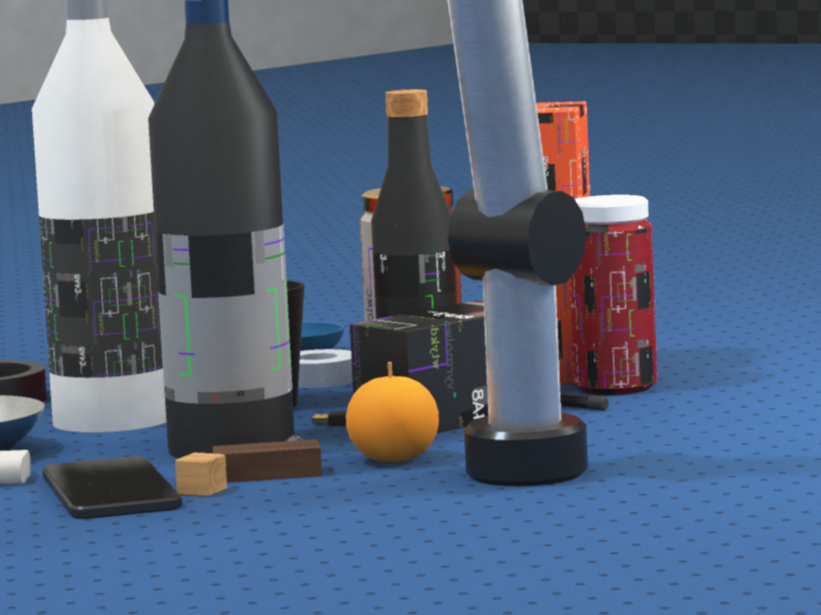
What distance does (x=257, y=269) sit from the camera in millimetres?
2029

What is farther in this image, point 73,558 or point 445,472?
point 445,472

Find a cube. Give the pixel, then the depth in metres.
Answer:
(201,474), 1.926 metres

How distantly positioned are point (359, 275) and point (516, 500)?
1.050m

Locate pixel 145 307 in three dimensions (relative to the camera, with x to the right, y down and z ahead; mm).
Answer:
(-191, 0, 2165)

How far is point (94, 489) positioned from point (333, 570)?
0.267 m

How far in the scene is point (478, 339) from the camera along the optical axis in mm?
2120

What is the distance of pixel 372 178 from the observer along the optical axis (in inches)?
148.53

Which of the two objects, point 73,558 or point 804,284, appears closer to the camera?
point 73,558

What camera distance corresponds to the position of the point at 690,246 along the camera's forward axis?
9.848 ft

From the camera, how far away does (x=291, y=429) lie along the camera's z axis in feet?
6.788

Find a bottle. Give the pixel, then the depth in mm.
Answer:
(97,232), 2143 mm

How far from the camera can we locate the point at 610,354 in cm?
220.4

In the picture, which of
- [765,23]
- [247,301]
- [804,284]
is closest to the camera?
[247,301]

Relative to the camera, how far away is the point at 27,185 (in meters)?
3.877

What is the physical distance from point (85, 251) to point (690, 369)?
0.483 m

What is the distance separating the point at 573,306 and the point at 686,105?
2405 mm

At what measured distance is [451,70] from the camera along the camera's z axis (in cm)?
554.6

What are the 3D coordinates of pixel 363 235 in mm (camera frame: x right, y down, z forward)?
(-36, -55, 2299)
